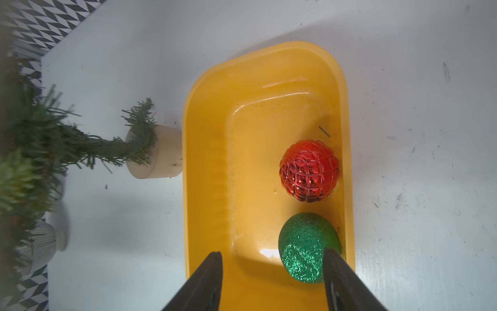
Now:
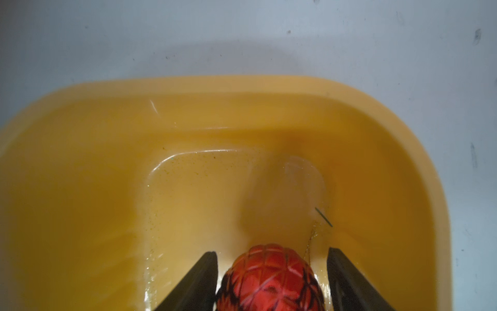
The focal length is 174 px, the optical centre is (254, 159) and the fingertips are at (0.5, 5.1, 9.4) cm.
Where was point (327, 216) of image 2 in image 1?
[326, 131]
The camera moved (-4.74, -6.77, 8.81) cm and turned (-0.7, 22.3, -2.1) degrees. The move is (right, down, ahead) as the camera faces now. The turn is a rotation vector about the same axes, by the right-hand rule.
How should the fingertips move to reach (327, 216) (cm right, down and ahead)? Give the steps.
Match in image 1: (326, 131)
Lens distortion: small
Corrected for the turn = (326, 131) rotated by (0.7, -22.3, 2.1) degrees = (256, 132)
Shift in y = 132 - 216 = -84 px
Pixels from centre = 132 - 159 = -27 px
Depth = (focal length × move down - pixels from centre × move ahead) / shift = (174 × (-6.77) - (-27) × 8.81) / (-84) = (-1177.98 - (-237.87)) / (-84) = -940.11 / (-84) = 11.2 cm
Right of the camera ≈ 4.7 cm
Down from the camera ≈ 3.5 cm
From the fingertips = (right, down, depth) - fingertips = (4.7, 3.5, 11.2) - (0.5, 5.1, 9.4) = (4.2, -1.6, 1.8) cm
Between the fingers? no
